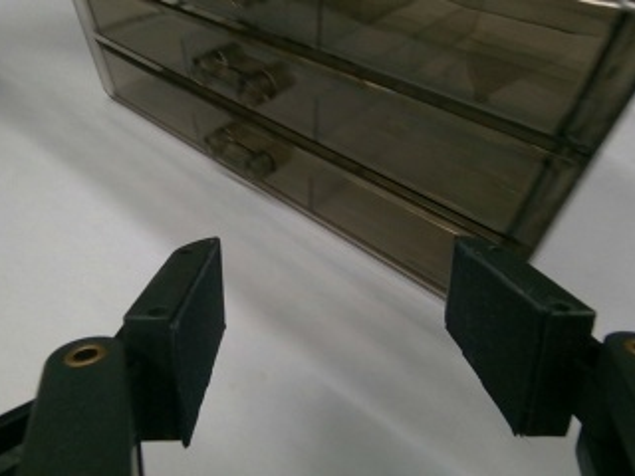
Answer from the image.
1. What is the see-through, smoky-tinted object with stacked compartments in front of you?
A small set of drawers
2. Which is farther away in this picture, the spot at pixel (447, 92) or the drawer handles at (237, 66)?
the drawer handles at (237, 66)
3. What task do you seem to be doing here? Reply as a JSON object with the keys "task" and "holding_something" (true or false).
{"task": "possibly reaching towards a drawer unit to open or close a drawer", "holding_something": false}
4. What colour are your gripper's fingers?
They are black.
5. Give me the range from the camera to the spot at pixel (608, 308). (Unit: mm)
157 mm
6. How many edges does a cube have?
Twelve edges
